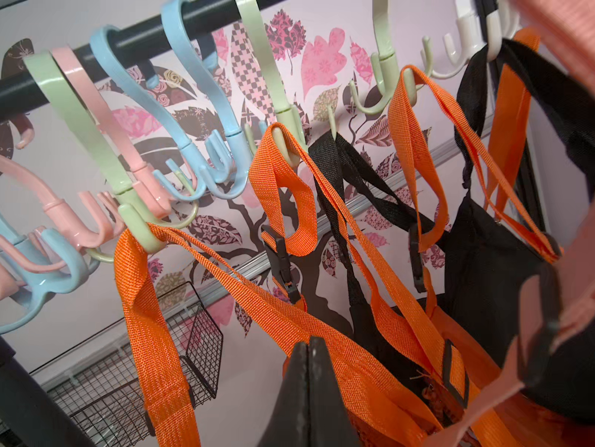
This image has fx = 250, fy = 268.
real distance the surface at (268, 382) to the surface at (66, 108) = 63 cm.
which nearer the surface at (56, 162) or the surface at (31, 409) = The surface at (31, 409).
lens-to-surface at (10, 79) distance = 14 cm.
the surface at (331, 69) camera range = 50 cm.
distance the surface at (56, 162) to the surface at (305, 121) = 44 cm.
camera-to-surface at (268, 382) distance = 61 cm.
